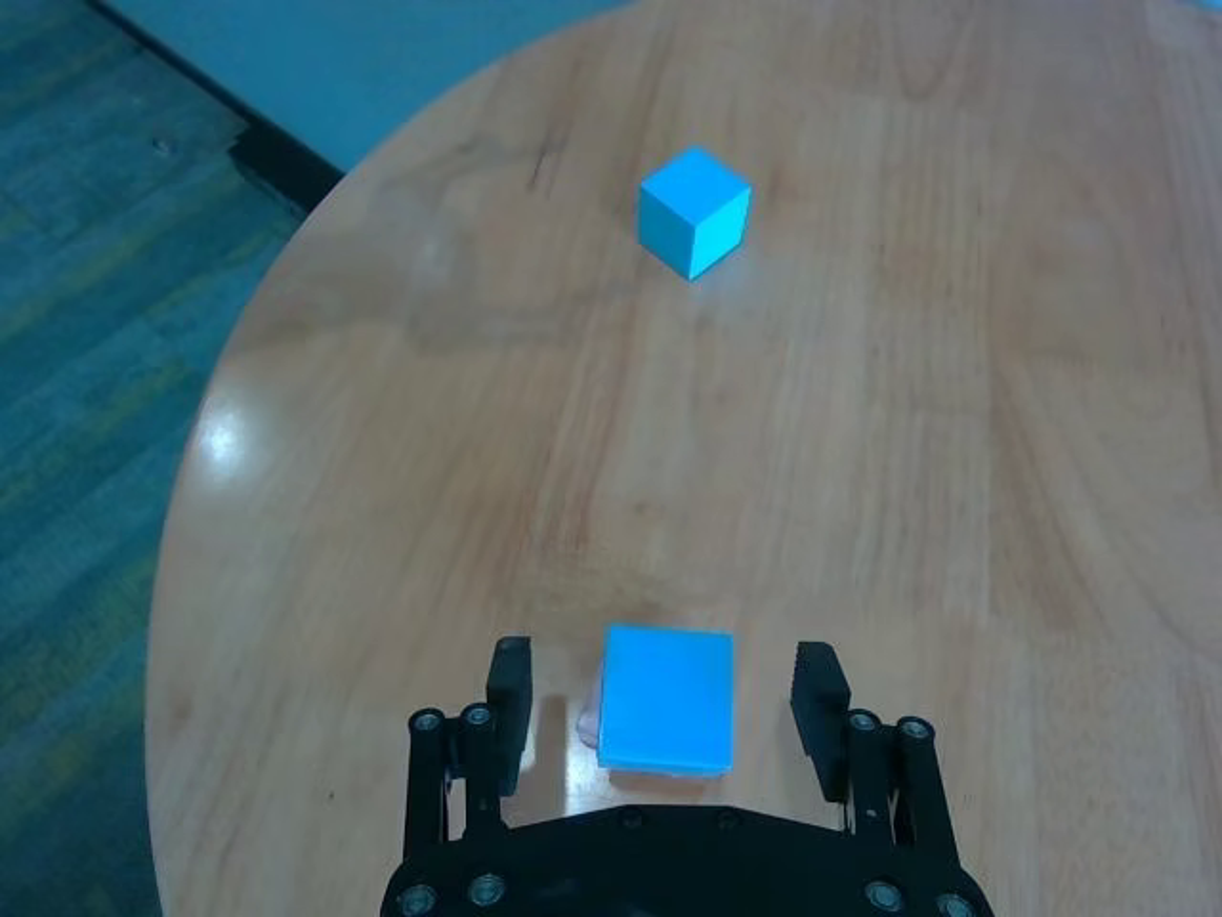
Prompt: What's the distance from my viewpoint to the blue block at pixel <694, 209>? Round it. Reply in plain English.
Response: In camera coordinates, the blue block at pixel <694, 209> has a depth of 11 in.

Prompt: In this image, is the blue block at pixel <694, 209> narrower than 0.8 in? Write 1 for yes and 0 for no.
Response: 0

